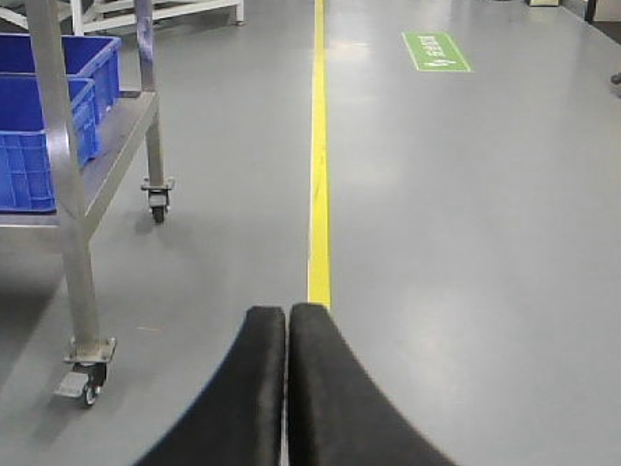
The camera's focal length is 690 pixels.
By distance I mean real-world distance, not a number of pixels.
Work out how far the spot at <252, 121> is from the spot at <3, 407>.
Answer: ~1.61 m.
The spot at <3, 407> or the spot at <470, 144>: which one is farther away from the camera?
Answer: The spot at <470, 144>.
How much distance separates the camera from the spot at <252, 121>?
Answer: ~2.73 m.
